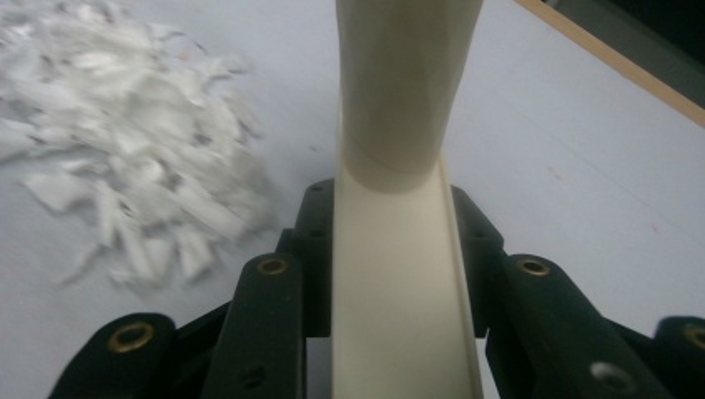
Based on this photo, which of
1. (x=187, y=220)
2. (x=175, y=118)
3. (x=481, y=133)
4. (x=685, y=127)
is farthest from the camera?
(x=685, y=127)

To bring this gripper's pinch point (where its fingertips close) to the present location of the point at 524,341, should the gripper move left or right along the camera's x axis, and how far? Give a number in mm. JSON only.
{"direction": "right", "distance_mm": 20}

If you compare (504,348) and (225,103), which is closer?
(504,348)

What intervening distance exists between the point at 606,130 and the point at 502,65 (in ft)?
0.305

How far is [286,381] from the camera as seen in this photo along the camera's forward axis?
4.8 cm

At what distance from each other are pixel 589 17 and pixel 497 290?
1664 mm

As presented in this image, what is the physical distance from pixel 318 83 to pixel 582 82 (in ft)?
0.777

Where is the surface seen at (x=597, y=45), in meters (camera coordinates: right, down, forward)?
(0.270, -0.169, 0.394)

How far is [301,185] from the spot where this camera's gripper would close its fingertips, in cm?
7.0

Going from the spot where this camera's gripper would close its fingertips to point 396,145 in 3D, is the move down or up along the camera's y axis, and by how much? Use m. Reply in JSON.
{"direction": "up", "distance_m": 0.019}

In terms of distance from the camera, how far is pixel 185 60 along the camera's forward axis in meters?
0.192

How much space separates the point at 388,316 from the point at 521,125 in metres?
0.220

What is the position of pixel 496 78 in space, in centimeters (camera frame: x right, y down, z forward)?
(10.8, -9.0, 26.9)

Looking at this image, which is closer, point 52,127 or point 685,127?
point 52,127

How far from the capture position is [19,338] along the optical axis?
0.114 m

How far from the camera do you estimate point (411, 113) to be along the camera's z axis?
2.99 inches

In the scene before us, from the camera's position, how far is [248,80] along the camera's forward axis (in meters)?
0.197

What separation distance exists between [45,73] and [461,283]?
7.69 inches

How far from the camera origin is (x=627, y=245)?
0.216 meters

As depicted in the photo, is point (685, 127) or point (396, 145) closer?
point (396, 145)

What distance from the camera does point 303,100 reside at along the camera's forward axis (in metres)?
0.201

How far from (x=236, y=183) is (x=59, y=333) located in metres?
0.081

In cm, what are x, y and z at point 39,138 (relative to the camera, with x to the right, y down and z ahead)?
(-12.8, -2.5, 14.6)

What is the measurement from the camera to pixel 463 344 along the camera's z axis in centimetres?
6.9

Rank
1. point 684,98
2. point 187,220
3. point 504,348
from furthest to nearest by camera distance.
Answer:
point 684,98 → point 187,220 → point 504,348

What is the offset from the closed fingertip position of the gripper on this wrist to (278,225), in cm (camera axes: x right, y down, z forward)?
(-4.1, 0.5, 4.6)

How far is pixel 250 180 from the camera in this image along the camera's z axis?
166mm
